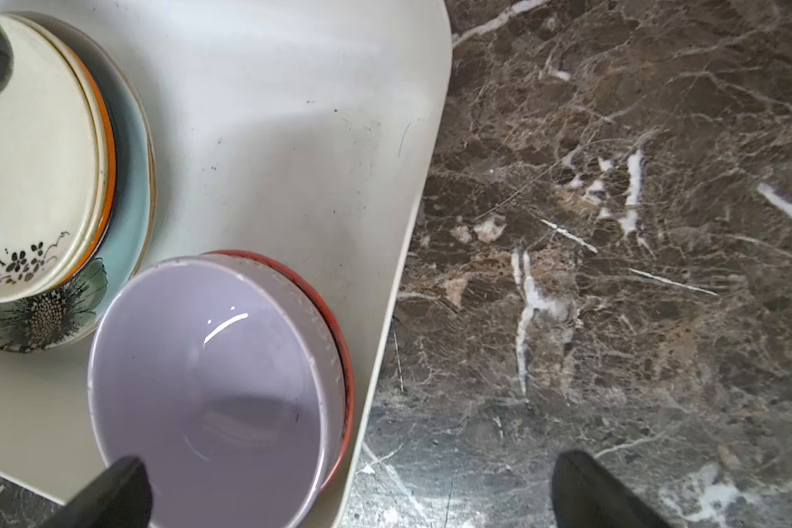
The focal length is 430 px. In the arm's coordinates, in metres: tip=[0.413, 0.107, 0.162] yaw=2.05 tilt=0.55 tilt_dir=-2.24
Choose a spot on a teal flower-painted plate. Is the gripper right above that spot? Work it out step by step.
Teal flower-painted plate: at (34, 323)
Going straight down, the gripper lands at: (414, 339)
Offset right in the image: about -0.222 m
Offset up in the image: about 0.006 m
Image right, in the arm's axes = (cos(yaw), sin(yaw)) = (cos(2.05), sin(2.05)) = (-0.461, 0.887)
Image up, in the arm's axes = (-sin(yaw), cos(yaw)) = (-0.887, -0.461)
Move = offset right * image right + offset up * image up = -0.222 * (-0.461, 0.887) + 0.006 * (-0.887, -0.461) = (0.097, -0.200) m
Target = tip + move = (0.413, 0.107) + (0.097, -0.200) = (0.510, -0.093) m
Distance to move = sqrt(0.097^2 + (-0.200)^2) = 0.222 m
Lined up (within 0.02 m)? 0.222 >= 0.02, so no
